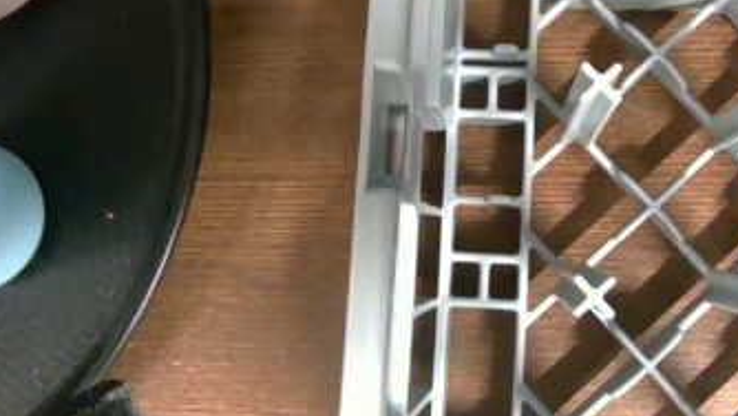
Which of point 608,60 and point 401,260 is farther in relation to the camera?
point 608,60

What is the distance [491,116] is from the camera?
25.6 cm

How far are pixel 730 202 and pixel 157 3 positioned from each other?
23.7cm

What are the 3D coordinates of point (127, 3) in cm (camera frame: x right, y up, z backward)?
(-9.6, 8.3, -30.0)

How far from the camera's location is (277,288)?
0.285 m

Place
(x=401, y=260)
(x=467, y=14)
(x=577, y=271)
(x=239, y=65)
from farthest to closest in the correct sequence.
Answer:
1. (x=239, y=65)
2. (x=467, y=14)
3. (x=577, y=271)
4. (x=401, y=260)

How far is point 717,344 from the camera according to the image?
251 mm

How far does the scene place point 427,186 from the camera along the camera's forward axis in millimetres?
266

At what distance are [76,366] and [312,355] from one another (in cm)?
9.1

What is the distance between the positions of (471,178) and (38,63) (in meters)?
0.181

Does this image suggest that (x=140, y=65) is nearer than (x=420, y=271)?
No

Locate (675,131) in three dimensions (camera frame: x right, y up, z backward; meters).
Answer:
(0.116, 0.029, -0.257)

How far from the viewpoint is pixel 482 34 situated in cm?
27.0

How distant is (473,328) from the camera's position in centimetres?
26.7

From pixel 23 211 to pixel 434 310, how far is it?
0.157 m

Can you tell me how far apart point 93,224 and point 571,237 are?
0.185 metres

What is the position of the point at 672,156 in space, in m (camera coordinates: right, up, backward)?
(0.115, 0.019, -0.257)

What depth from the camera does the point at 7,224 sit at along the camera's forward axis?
0.278 meters

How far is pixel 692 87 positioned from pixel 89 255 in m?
0.241

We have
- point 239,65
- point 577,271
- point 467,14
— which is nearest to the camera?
point 577,271

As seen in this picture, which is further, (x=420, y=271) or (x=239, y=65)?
(x=239, y=65)

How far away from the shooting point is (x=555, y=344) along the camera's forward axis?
0.263m

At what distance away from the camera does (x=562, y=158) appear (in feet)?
0.866
